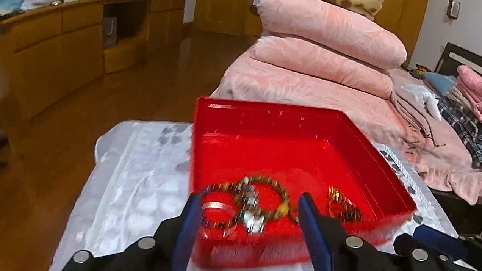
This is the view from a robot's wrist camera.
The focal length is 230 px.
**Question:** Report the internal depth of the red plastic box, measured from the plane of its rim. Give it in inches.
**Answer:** 2.5 inches

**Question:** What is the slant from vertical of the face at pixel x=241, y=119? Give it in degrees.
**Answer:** 3°

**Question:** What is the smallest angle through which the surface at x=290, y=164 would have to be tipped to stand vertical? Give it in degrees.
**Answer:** 89°

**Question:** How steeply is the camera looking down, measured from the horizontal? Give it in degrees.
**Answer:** 34°

